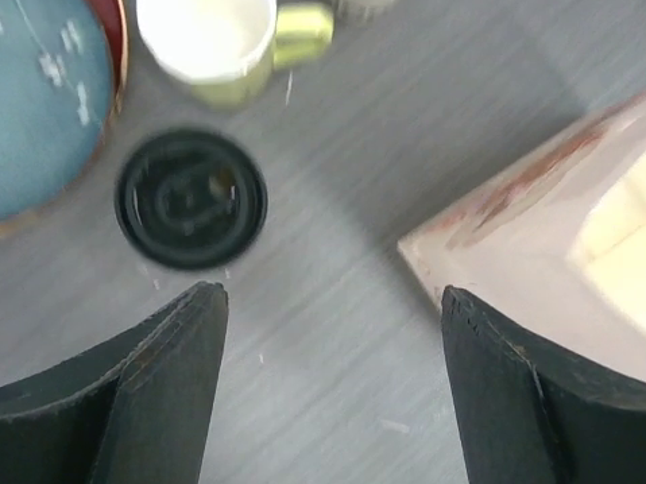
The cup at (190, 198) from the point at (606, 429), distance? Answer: 10.8 inches
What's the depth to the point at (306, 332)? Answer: 17.2 inches
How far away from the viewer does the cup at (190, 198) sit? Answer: 12.1 inches
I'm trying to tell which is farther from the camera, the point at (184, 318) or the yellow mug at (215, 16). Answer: the yellow mug at (215, 16)
